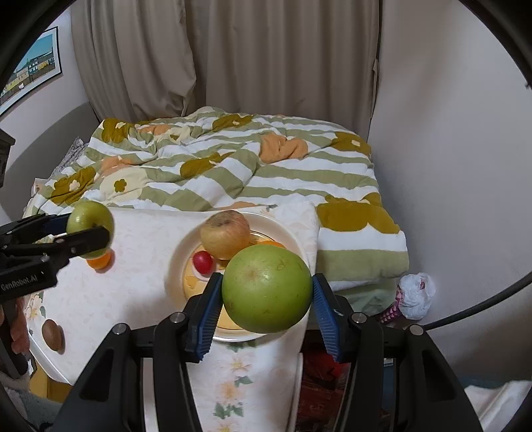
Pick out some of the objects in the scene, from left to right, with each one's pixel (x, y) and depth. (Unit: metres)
orange fruit: [100, 263]; 0.275 m
red radish: [203, 262]; 0.276 m
striped floral duvet: [209, 158]; 0.770 m
yellow red apple: [225, 233]; 0.261 m
white plate: [267, 226]; 0.321 m
white plastic bag: [417, 290]; 0.502 m

